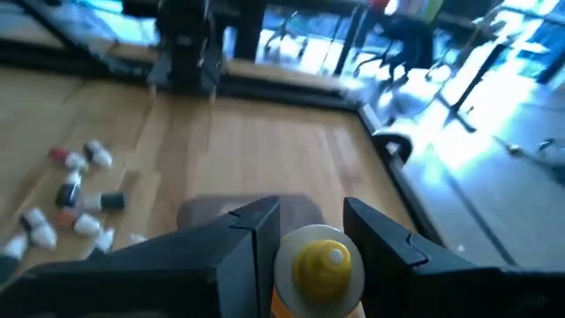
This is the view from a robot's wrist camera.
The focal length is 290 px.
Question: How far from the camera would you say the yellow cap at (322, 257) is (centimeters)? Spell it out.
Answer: seven centimetres

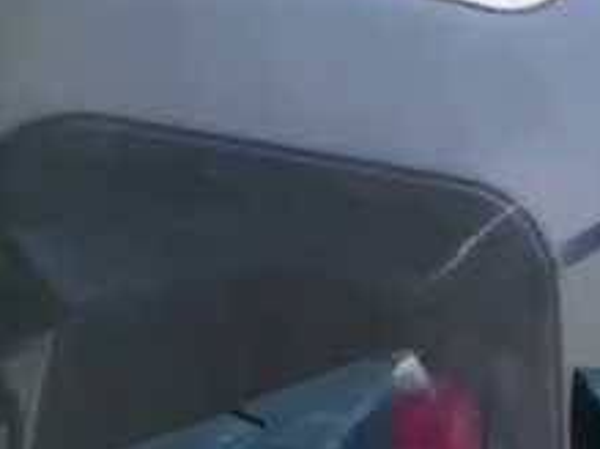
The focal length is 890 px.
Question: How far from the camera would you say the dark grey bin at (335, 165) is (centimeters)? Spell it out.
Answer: eighteen centimetres

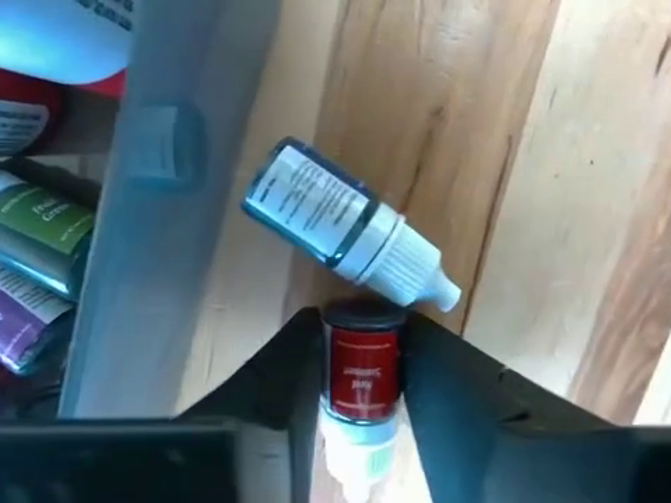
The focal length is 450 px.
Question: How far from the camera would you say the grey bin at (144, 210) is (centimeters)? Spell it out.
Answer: nine centimetres

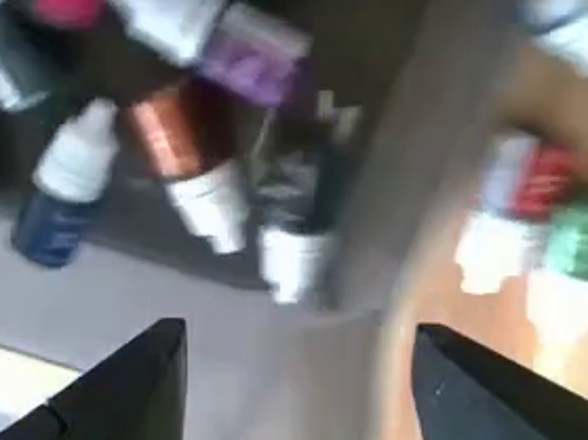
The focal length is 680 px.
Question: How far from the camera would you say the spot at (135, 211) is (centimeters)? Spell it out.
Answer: twenty centimetres

